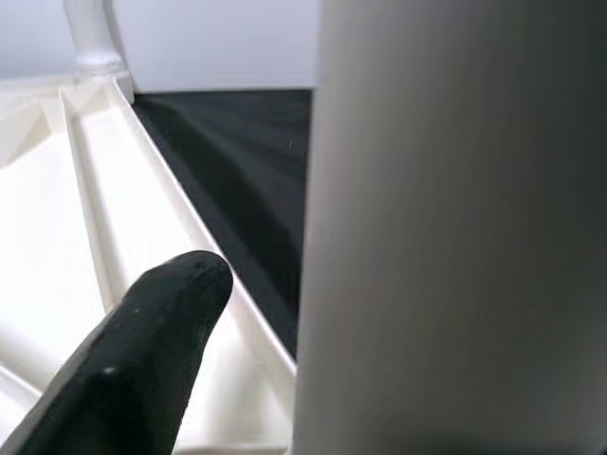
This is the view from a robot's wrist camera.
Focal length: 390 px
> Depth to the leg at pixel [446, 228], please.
45 mm
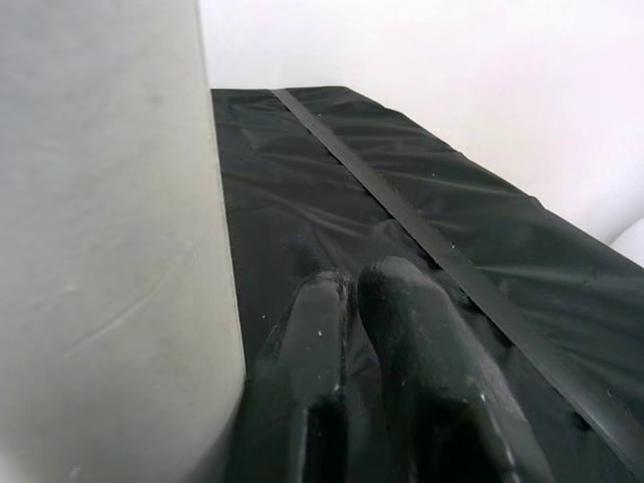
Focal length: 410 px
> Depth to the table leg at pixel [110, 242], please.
68 mm
